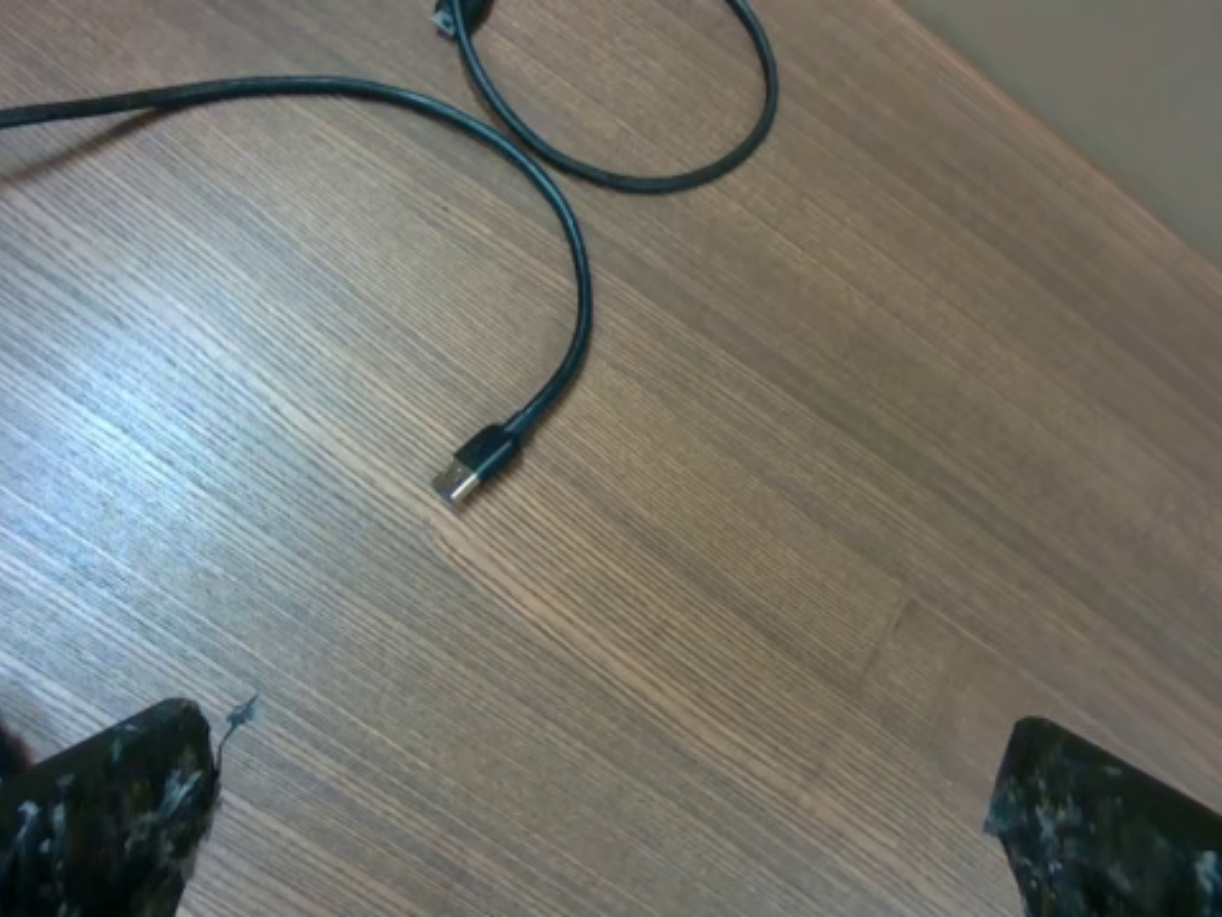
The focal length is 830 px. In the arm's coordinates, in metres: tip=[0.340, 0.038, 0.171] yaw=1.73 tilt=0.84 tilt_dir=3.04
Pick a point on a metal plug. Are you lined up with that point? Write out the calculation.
Metal plug: pixel (469, 472)
Where the gripper would land if it went straight down: (453, 759)
Error right in the picture ≈ -0.002 m
Error up in the picture ≈ 0.093 m
Picture right, in the arm's axes = (cos(yaw), sin(yaw)) = (cos(1.73), sin(1.73)) = (-0.159, 0.987)
Picture up, in the arm's axes = (-sin(yaw), cos(yaw)) = (-0.987, -0.159)
Move = error right * picture right + error up * picture up = -0.002 * (-0.159, 0.987) + 0.093 * (-0.987, -0.159) = (-0.091, -0.017) m
New position = tip + move = (0.340, 0.038) + (-0.091, -0.017) = (0.249, 0.021) m
Length of the move = sqrt((-0.091)^2 + (-0.017)^2) = 0.093 m
Lined up (within 0.02 m)? 0.093 >= 0.02, so no
